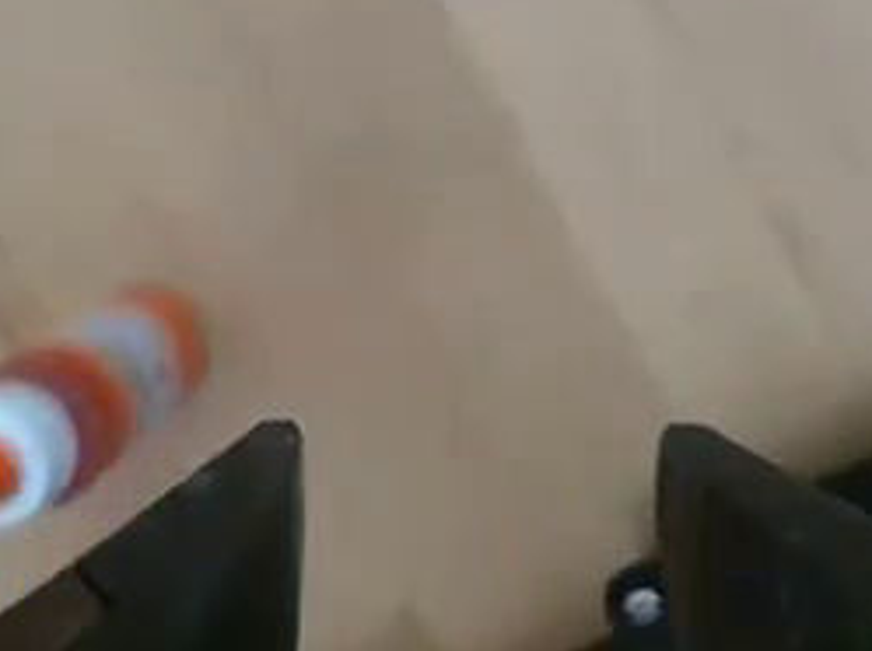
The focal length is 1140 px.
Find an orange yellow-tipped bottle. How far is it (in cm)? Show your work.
Pixel: (50, 414)
Edge pixels: (14, 356), (93, 475)
Apparent size = sqrt((93 - 14)^2 + (475 - 356)^2) = 143 px
Real size ≈ 3.1 cm
Depth = focal length * real size / apparent size = 1140 * 3.1 / 143 = 24.7 cm
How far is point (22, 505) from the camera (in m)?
0.226
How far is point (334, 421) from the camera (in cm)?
31.4
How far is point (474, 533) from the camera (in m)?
0.313
